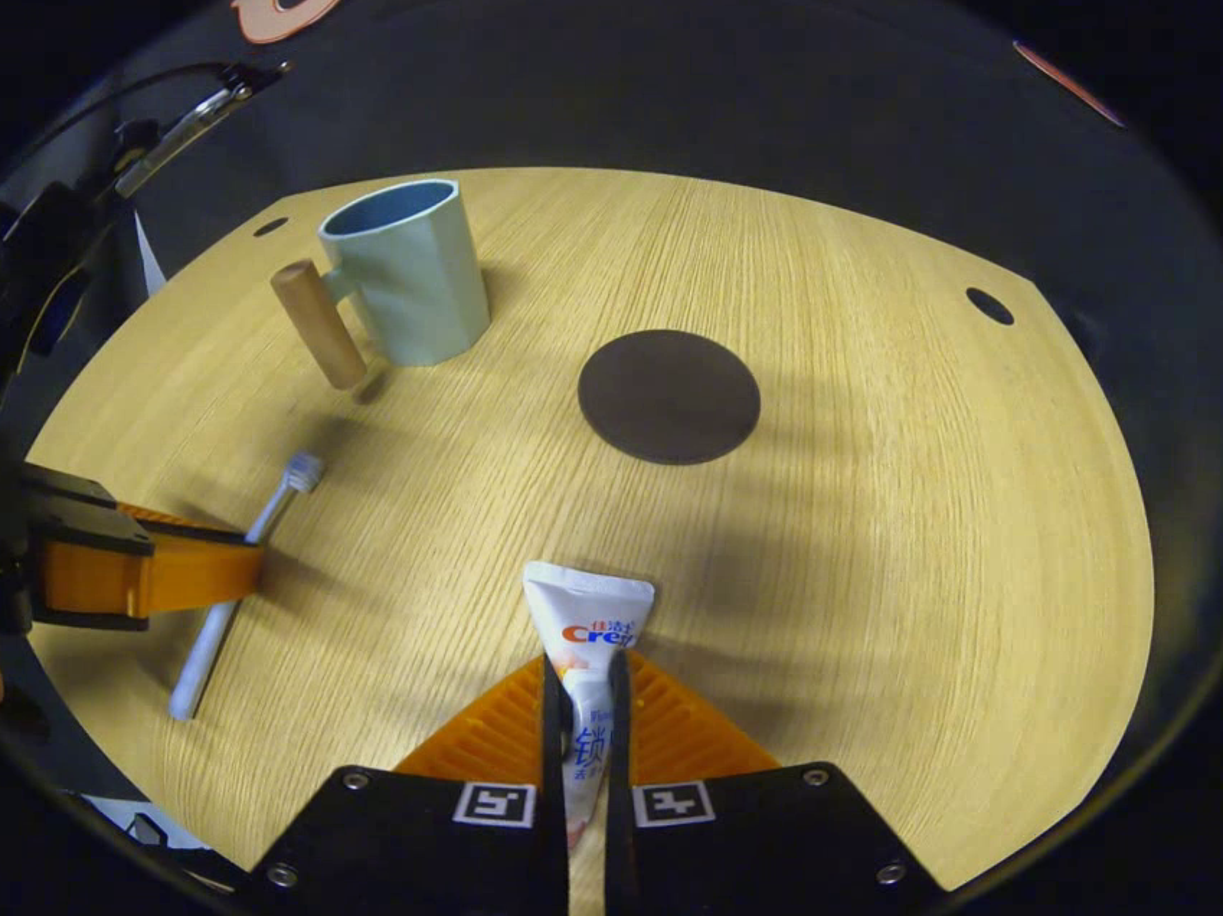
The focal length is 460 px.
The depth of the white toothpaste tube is 0.138 m.
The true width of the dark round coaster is 0.082 m.
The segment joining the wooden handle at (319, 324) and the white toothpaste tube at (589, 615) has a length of 0.162 m.
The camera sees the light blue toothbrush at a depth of 0.178 m.
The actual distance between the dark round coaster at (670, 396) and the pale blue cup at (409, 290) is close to 0.126 m.
